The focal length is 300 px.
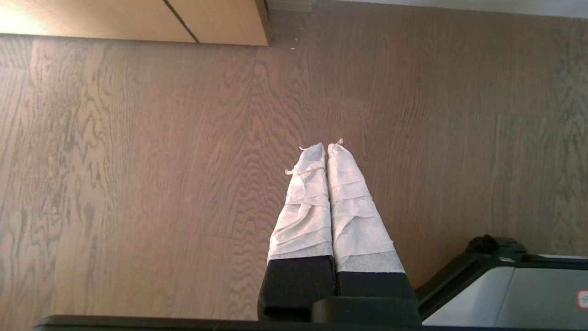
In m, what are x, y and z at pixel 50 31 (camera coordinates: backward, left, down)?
(-0.690, 0.564, -0.318)

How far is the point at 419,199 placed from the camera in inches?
26.02

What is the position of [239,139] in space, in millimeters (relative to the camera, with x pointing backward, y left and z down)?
(-687, 126, -68)

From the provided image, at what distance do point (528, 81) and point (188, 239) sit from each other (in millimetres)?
843

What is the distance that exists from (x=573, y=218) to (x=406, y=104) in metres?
0.431

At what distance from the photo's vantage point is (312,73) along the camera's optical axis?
69.2 centimetres

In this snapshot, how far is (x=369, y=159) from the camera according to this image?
0.672m

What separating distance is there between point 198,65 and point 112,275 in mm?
521

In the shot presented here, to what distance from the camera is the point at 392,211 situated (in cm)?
66.2

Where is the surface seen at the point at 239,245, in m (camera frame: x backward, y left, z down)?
(-0.670, 0.123, 0.169)

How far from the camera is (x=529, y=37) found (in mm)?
673

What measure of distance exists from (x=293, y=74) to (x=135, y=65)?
1.236 ft

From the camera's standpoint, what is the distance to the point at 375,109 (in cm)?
67.9

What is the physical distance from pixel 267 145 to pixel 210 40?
0.885 ft

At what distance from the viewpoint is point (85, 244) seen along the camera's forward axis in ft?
2.254

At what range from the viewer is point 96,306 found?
678 millimetres

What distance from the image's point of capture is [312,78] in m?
0.691

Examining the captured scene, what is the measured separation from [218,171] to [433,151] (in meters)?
0.484
